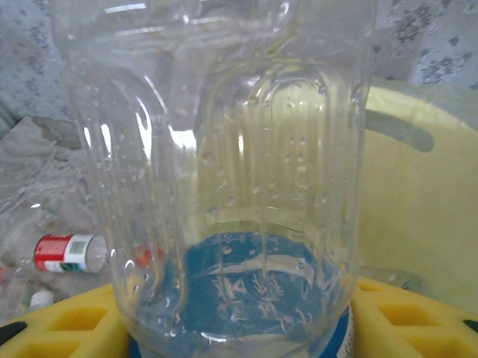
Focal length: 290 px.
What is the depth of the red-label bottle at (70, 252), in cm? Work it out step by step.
True span ~ 5.9 cm
Opposite edges: (70, 235), (70, 271)
Apparent span = 271 - 235 = 36 px
Depth = focal length * true span / apparent span = 290 * 5.9 / 36 = 47.5 cm
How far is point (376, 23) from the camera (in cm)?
39.0
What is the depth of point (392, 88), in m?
0.295
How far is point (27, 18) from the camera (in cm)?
52.8
